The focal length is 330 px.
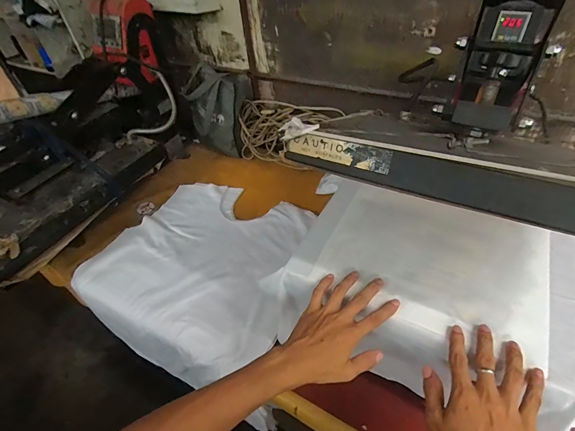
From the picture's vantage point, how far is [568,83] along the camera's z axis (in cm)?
74.3

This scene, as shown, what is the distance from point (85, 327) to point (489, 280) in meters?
1.744

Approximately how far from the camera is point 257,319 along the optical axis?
2.253 ft

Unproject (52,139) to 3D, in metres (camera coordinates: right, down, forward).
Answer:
(-0.627, -0.202, 0.869)

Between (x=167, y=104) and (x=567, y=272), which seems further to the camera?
(x=167, y=104)

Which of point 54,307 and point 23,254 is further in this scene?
point 54,307

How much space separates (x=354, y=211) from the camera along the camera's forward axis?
59.1 centimetres

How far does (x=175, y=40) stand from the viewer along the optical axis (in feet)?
3.756

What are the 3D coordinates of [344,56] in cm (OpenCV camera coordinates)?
(16.6, -45.9, 94.0)

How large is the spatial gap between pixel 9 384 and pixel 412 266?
1862 mm

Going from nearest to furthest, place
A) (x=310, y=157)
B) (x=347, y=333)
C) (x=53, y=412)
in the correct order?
(x=310, y=157)
(x=347, y=333)
(x=53, y=412)

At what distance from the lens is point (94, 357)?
59.16 inches

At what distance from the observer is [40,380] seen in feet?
4.839

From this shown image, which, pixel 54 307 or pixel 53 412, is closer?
pixel 53 412

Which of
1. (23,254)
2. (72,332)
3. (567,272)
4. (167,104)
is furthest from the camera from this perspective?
(72,332)

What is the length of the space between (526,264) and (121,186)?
916 millimetres

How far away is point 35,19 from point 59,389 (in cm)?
146.9

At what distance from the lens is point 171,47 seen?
1.163 meters

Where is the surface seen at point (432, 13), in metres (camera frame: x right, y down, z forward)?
(0.345, -0.482, 0.777)

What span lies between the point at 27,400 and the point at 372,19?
6.535ft

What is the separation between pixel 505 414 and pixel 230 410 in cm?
29.7

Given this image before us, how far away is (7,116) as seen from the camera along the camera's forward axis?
2.536 feet

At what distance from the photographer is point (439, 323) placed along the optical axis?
0.432 m
